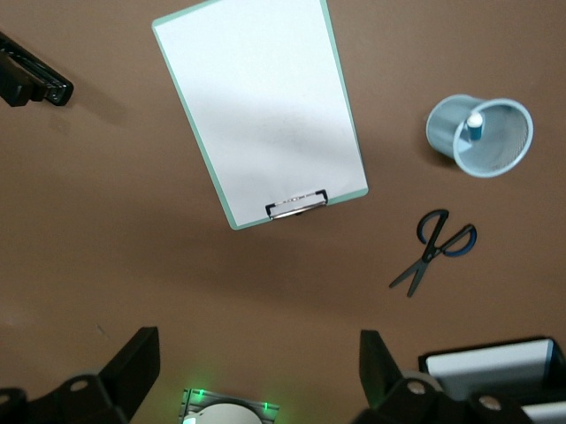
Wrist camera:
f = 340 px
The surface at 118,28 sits 443mm from the camera.
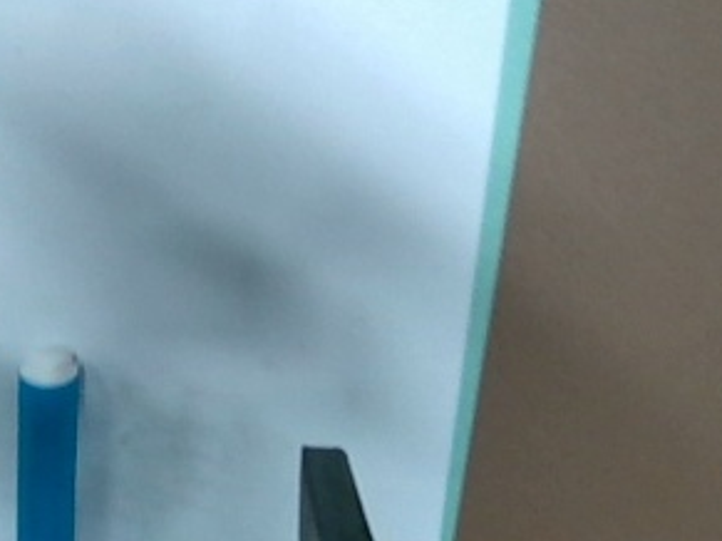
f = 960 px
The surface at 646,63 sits 258mm from the camera.
